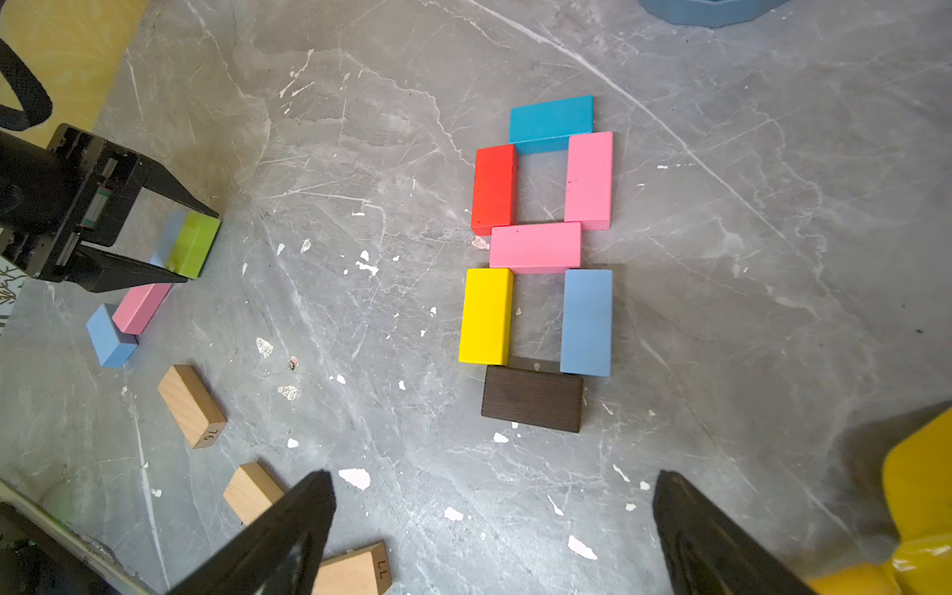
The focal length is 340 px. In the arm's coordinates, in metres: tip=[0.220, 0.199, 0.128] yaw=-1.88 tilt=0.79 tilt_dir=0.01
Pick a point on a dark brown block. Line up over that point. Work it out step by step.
Dark brown block: pixel (532, 398)
Spot straight below the gripper: (547, 443)
Error right in the image ≈ -0.006 m
Error up in the image ≈ 0.024 m
Image right, in the arm's axes = (cos(yaw), sin(yaw)) = (cos(-1.88), sin(-1.88)) = (-0.304, -0.953)
Image up, in the arm's axes = (-sin(yaw), cos(yaw)) = (0.953, -0.304)
Move = error right * image right + error up * image up = -0.006 * (-0.304, -0.953) + 0.024 * (0.953, -0.304) = (0.025, -0.002) m
New position = tip + move = (0.220, 0.199) + (0.025, -0.002) = (0.245, 0.197) m
Length of the move = sqrt(0.025^2 + (-0.002)^2) = 0.025 m
Lined up before the move (within 0.02 m)? 0.025 >= 0.02, so no
